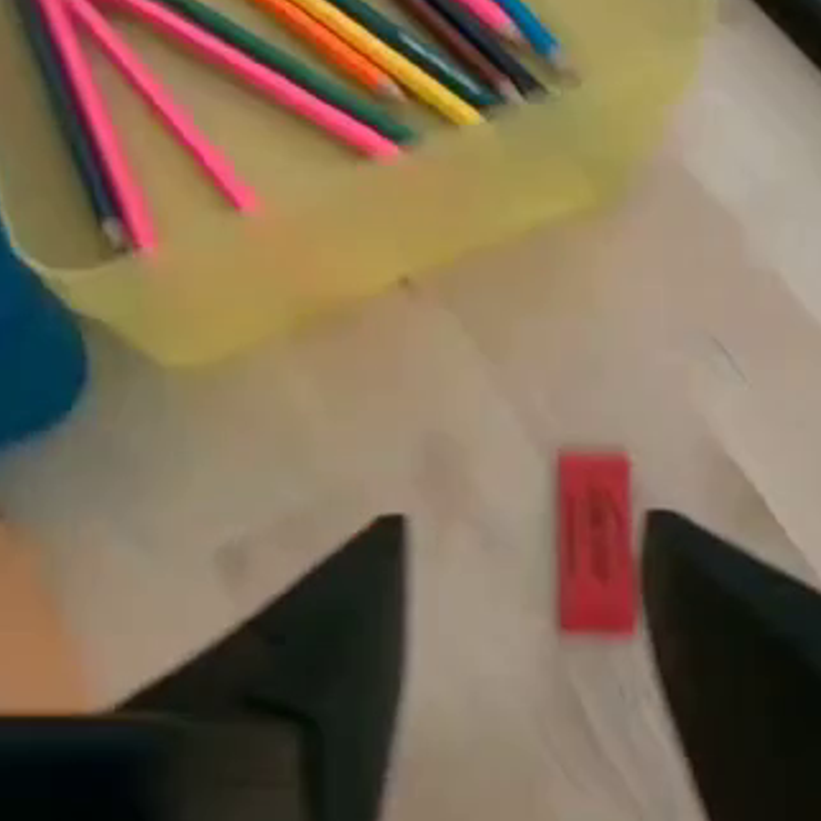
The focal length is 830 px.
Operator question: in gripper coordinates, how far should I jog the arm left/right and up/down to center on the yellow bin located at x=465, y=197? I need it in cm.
To line the gripper up with the yellow bin located at x=465, y=197 in its own frame, it should move 0.4 centimeters to the left and 2.8 centimeters up.

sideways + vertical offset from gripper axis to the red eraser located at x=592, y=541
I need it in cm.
Go 3.0 centimeters to the right and 5.9 centimeters down.

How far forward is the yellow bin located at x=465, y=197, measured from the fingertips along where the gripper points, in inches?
Looks like 5.9 inches.

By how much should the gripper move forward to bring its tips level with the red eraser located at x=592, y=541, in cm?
Looks like 10.2 centimeters.

